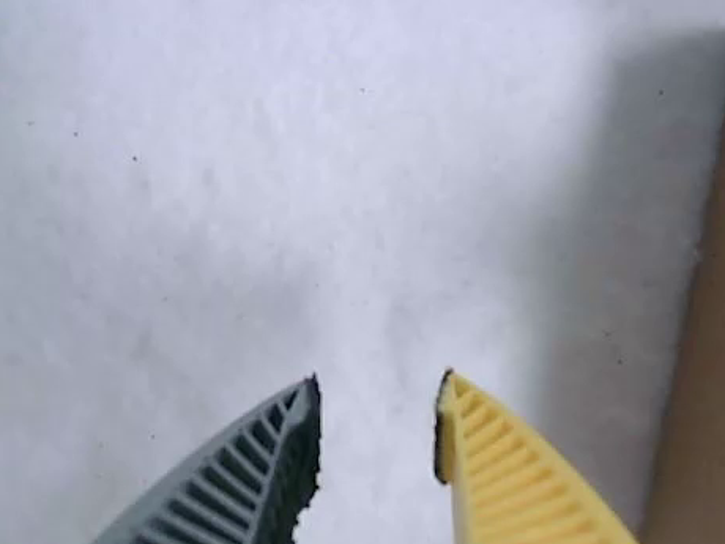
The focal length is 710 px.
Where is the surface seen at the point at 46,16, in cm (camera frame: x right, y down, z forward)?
(-8.4, -6.7, 19.2)

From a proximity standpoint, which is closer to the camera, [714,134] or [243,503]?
[243,503]

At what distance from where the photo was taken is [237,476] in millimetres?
102

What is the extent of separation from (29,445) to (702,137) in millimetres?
185

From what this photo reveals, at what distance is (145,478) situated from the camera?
0.166 m

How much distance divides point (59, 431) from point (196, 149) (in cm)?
7.7

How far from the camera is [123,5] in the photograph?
19.4cm

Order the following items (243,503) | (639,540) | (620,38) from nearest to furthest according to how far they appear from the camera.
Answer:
(243,503), (639,540), (620,38)

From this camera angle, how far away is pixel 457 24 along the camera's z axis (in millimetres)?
194

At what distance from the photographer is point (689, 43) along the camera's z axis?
0.634 feet

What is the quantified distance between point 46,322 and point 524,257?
0.119 metres

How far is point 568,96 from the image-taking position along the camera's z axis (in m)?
0.189

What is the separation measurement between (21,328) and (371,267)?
0.282 feet

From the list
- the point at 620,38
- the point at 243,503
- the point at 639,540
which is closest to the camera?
the point at 243,503

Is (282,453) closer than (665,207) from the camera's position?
Yes

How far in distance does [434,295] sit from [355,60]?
0.067m

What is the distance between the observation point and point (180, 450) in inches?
6.60

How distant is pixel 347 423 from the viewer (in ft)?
0.557

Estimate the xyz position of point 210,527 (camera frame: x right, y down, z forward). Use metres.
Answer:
(-0.020, 0.033, 0.091)

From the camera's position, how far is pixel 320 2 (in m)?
0.195

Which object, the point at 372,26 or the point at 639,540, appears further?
the point at 372,26

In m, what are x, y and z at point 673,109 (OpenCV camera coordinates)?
(0.082, -0.043, 0.189)

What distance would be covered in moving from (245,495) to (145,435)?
0.080 metres
